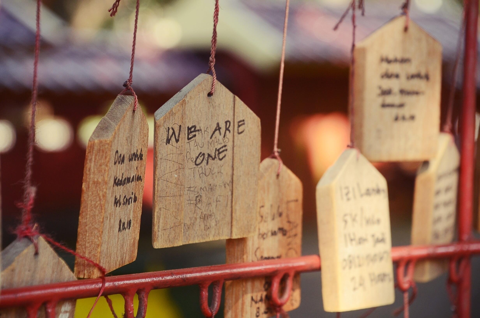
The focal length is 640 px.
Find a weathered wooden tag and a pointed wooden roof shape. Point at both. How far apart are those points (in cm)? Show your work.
Weathered wooden tag: pixel (112, 190), depth ≈ 34.6 cm
Pointed wooden roof shape: pixel (204, 166), depth ≈ 37.4 cm
Difference across the image ≈ 5.0 cm
Depth difference = 37.4 − 34.6 = 2.8 cm
Straight-line distance = √(difference across the image² + depth difference²) = √(5.0² + 2.8²) = 5.7 cm
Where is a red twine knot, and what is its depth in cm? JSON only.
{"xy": [131, 89], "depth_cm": 36.2}
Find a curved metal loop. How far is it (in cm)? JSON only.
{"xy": [277, 286], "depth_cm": 41.2}
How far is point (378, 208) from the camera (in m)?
0.434
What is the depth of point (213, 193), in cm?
37.8
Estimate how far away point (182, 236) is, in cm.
36.6
